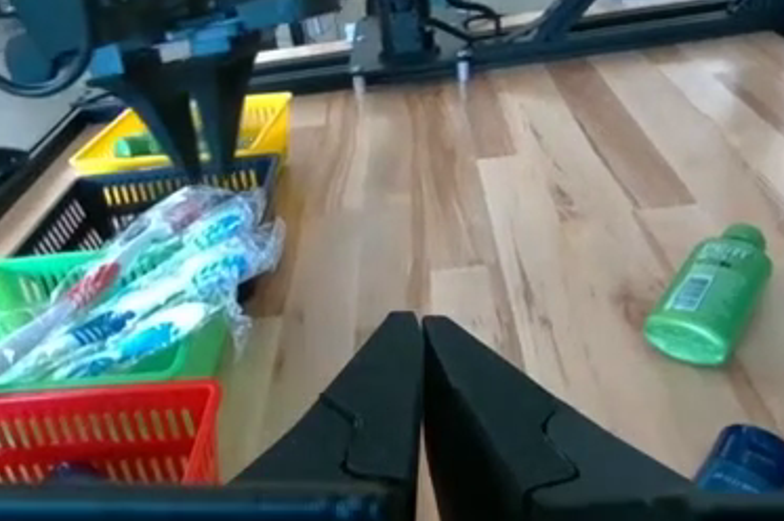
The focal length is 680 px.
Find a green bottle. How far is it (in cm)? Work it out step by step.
Pixel: (700, 316)
Edge pixels: (679, 270), (749, 316)
Apparent span = √((749 − 679)² + (316 − 270)²) = 84 px
True span ≈ 3.8 cm
Distance = focal length × true span / apparent span = 680 × 3.8 / 84 = 30.8 cm
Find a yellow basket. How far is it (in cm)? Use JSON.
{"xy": [261, 139], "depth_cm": 50.3}
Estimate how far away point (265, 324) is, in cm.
40.3
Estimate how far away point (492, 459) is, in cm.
6.7
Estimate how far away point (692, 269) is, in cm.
34.2
